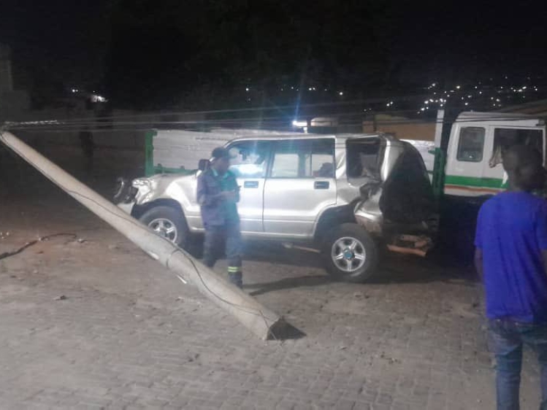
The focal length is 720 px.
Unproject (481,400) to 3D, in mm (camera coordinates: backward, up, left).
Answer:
(-5325, -1447, -1537)

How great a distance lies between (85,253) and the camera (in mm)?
10543

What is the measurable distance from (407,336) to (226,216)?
2459mm

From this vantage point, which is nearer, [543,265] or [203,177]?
[543,265]

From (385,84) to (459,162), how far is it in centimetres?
979

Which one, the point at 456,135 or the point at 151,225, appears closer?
the point at 151,225

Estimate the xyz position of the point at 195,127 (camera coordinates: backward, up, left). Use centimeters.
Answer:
(-1457, 156, 157)

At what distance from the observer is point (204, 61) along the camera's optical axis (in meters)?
23.9

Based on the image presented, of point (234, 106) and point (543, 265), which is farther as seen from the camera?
point (234, 106)

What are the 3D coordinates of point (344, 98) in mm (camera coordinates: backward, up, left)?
(-23223, 3413, -2276)

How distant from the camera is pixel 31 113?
29.0m

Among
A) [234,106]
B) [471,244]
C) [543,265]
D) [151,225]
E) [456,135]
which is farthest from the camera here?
[234,106]

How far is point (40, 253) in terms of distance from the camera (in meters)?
10.5

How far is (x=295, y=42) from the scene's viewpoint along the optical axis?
2163 centimetres

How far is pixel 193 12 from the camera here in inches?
963

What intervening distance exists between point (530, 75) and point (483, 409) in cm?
570

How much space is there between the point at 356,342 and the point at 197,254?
442 cm

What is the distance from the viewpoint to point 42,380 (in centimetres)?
565

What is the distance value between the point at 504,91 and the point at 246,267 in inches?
162

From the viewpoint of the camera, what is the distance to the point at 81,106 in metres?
31.1

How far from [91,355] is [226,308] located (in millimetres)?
1454

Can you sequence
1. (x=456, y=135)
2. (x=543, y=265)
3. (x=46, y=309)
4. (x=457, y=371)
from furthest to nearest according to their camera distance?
(x=456, y=135)
(x=46, y=309)
(x=457, y=371)
(x=543, y=265)

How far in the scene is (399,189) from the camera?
359 inches
